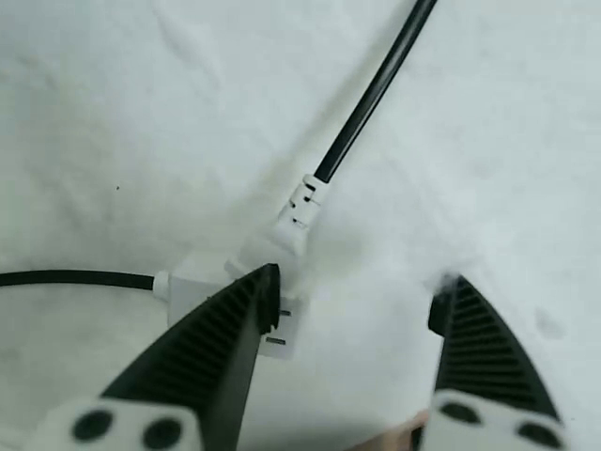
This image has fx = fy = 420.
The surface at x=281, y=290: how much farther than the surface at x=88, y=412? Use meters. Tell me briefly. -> Close to 0.065 meters.
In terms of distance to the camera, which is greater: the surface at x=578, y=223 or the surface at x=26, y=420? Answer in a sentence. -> I think the surface at x=26, y=420.
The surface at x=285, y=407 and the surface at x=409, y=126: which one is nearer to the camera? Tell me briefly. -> Closer: the surface at x=409, y=126
